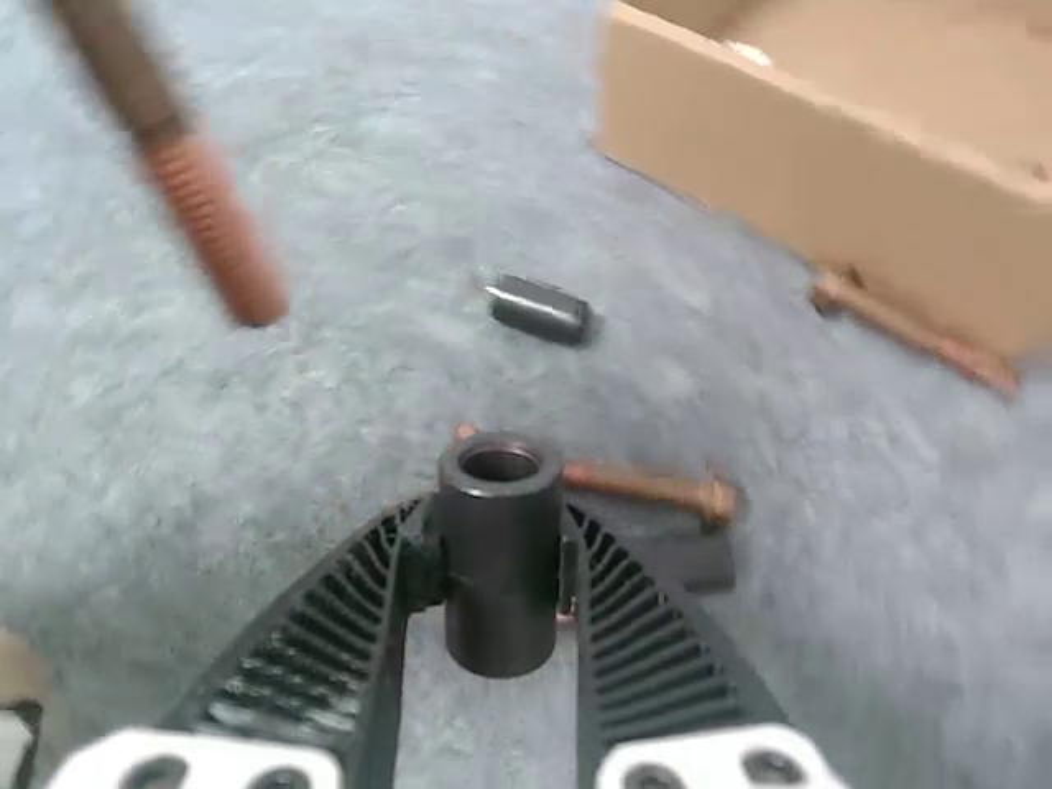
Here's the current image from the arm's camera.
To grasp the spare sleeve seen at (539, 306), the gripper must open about 1.9 cm.
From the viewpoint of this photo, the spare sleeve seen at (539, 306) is 26.8 cm away.
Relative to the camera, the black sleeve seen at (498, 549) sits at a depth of 11.4 cm.
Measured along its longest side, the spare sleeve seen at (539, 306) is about 4.1 cm.
